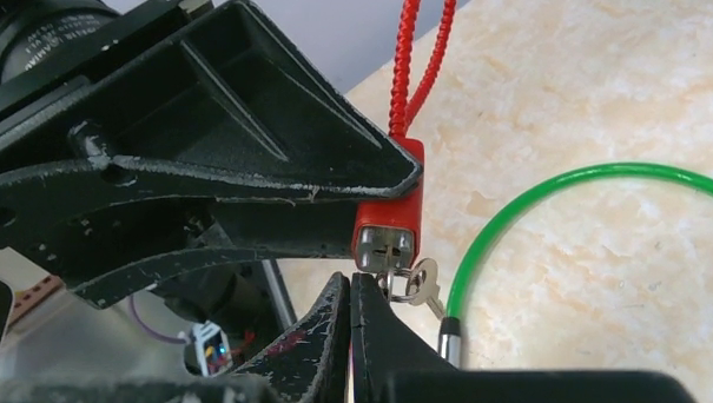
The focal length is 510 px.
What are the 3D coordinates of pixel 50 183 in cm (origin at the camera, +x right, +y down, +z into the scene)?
(-8.0, -0.5, 13.5)

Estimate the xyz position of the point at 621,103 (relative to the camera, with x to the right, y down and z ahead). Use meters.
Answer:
(0.281, -0.104, 0.533)

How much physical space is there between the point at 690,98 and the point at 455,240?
0.891 feet

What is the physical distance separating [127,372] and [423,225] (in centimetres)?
43.8

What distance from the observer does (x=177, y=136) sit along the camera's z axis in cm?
15.0

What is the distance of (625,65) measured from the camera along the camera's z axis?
558 mm

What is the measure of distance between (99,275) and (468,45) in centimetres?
63.4

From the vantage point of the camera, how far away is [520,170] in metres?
0.55

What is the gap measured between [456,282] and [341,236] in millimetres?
349

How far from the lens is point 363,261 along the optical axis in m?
0.15

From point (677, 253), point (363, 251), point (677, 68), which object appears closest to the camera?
point (363, 251)

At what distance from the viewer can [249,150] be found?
145 millimetres

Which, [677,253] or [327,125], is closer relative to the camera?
[327,125]

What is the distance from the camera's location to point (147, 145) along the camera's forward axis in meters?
0.15

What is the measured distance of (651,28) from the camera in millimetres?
569

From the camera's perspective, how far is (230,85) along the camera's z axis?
0.515 ft

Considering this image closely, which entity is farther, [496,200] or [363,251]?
[496,200]

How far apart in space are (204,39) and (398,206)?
0.254ft

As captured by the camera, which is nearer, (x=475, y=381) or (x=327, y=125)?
(x=475, y=381)

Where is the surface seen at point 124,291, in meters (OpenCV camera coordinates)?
(-0.085, 0.033, 0.187)

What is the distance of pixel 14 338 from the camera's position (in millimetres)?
853

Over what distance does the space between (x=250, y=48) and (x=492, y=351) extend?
0.38 metres

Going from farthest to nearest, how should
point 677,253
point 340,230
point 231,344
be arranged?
point 231,344 > point 677,253 > point 340,230
